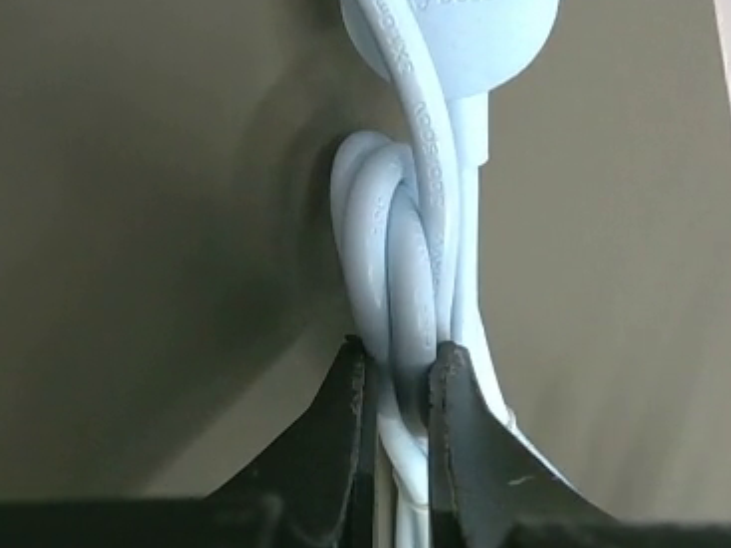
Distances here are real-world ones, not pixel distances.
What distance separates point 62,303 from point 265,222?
1.58 inches

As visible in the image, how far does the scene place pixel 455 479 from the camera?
84 mm

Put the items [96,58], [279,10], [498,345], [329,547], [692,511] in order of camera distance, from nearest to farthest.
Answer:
[329,547]
[96,58]
[279,10]
[498,345]
[692,511]

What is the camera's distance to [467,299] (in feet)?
0.48

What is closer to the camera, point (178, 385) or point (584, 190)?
point (178, 385)

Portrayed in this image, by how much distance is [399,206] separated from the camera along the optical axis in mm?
134

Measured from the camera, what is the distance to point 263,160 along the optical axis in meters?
0.14

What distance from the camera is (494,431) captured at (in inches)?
3.90

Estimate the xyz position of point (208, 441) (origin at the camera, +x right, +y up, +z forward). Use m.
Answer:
(-0.029, -0.031, 0.144)

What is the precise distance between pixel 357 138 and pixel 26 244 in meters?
0.06

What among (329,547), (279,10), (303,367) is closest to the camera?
(329,547)

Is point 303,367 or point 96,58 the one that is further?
point 303,367

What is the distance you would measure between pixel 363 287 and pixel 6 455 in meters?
0.06

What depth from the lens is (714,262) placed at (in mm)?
352

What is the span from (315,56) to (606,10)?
0.397 ft

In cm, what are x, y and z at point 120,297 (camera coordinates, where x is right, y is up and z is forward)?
(-3.8, -0.4, 12.4)

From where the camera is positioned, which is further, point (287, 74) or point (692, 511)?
point (692, 511)

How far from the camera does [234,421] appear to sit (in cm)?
14.8

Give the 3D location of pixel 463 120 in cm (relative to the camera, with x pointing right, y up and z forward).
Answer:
(1.7, 2.7, 13.5)

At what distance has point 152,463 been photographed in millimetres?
136

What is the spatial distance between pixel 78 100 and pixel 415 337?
0.209 feet

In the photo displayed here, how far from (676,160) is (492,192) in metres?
0.13

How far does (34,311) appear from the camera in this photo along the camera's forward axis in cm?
11.4
